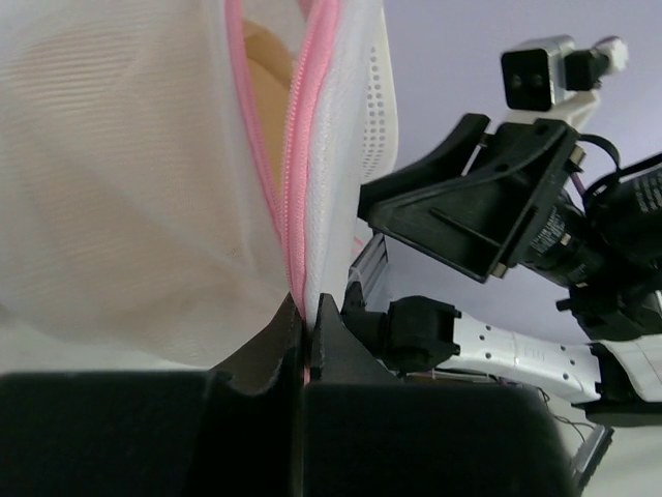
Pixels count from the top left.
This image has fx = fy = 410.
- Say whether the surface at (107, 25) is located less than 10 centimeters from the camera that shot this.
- no
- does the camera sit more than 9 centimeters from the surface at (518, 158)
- yes
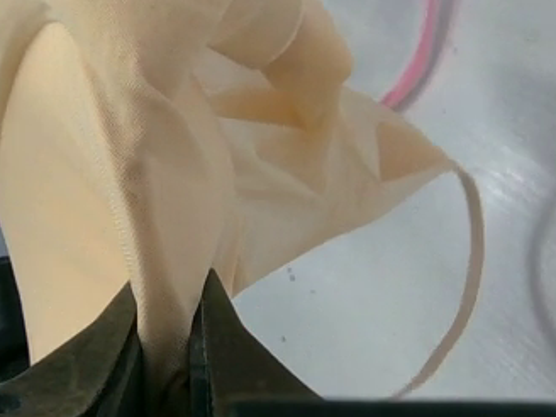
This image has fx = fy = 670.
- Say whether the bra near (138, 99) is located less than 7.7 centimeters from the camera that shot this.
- no
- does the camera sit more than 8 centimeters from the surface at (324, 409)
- no
